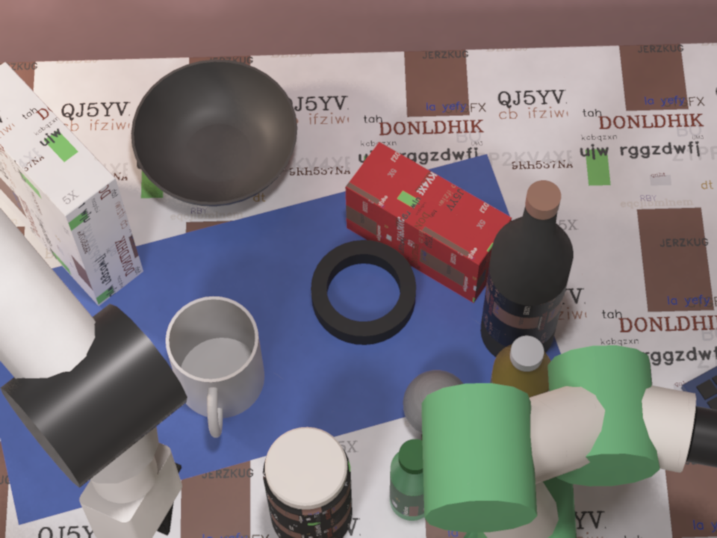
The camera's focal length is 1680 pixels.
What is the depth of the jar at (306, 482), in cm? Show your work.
Actual size ≈ 7.9 cm
Edges: (264, 482), (350, 482)
Size in the image = 350 - 264 = 86 px
Depth = focal length × actual size / size in the image = 1680 × 7.9 / 86 = 154.3 cm
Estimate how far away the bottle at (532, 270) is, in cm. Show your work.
Actual size ≈ 7.4 cm
Edges: (489, 263), (568, 276)
Size in the image = √((568 - 489)² + (276 - 263)²) = 80 px
Depth = focal length × actual size / size in the image = 1680 × 7.4 / 80 = 155.4 cm
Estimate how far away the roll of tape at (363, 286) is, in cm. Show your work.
Actual size ≈ 11.2 cm
Edges: (363, 240), (363, 344)
Size in the image = 344 - 240 = 104 px
Depth = focal length × actual size / size in the image = 1680 × 11.2 / 104 = 180.9 cm
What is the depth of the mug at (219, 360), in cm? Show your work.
Actual size ≈ 12.7 cm
Edges: (195, 300), (240, 413)
Size in the image = √((240 - 195)² + (413 - 300)²) = 122 px
Depth = focal length × actual size / size in the image = 1680 × 12.7 / 122 = 174.9 cm
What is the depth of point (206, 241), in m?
1.78
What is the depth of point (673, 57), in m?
1.87
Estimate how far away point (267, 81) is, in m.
1.80
